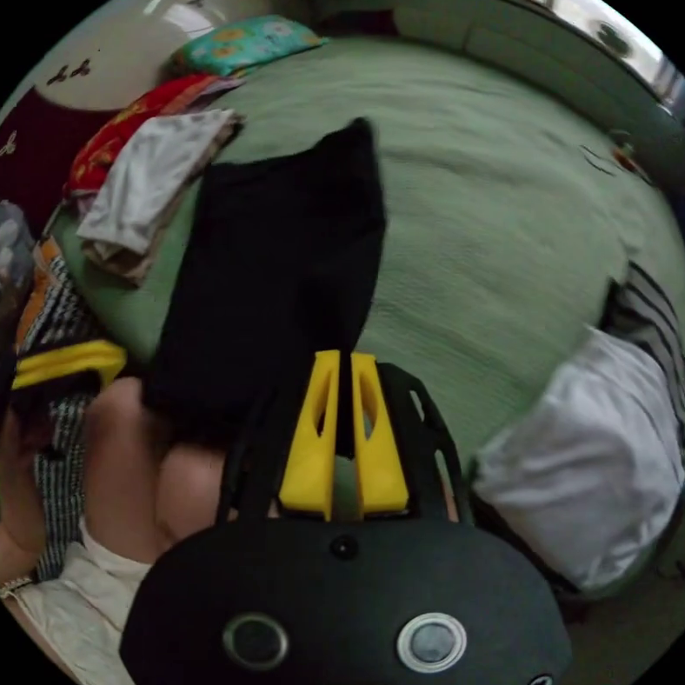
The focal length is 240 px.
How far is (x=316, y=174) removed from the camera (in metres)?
0.331

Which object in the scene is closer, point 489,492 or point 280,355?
point 489,492

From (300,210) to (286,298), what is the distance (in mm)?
144

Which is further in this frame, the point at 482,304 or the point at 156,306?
the point at 156,306

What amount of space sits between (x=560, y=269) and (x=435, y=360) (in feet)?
0.857

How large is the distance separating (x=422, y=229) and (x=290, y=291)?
19.8 centimetres

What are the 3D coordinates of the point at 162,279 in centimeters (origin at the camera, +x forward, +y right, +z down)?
(35.4, -31.4, -11.5)

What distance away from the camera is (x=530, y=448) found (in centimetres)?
16.7

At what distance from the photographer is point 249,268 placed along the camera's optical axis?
32.4cm

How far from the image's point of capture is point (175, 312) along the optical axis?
323 millimetres

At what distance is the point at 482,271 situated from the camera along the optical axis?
28.6 cm

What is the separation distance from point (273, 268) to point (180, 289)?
0.160 m

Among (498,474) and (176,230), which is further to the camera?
(176,230)

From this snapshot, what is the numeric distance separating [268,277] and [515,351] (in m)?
0.333

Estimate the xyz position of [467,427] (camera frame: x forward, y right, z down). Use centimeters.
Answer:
(24.4, 14.2, 9.5)

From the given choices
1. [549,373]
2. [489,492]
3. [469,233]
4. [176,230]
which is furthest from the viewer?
[176,230]

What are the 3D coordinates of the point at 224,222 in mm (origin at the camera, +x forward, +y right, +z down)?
(342, -188, -194)

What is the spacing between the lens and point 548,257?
279mm

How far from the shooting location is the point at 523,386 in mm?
242

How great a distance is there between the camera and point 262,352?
0.290m

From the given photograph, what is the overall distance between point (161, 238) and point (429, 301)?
18.72 inches

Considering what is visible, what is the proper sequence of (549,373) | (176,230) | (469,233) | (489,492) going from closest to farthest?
(489,492)
(549,373)
(469,233)
(176,230)

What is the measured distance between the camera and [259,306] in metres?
0.306
